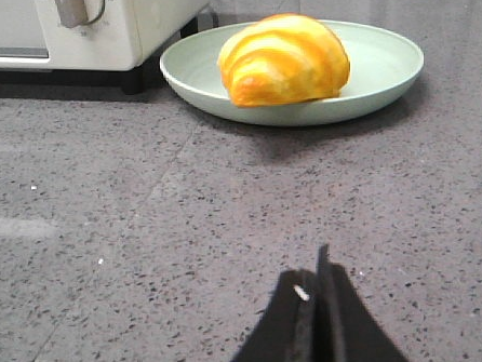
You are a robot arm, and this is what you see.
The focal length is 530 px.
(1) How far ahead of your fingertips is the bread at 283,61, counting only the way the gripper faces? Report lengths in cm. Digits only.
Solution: 20.0
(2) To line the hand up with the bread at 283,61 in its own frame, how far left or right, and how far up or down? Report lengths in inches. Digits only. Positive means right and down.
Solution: -0.6, -0.8
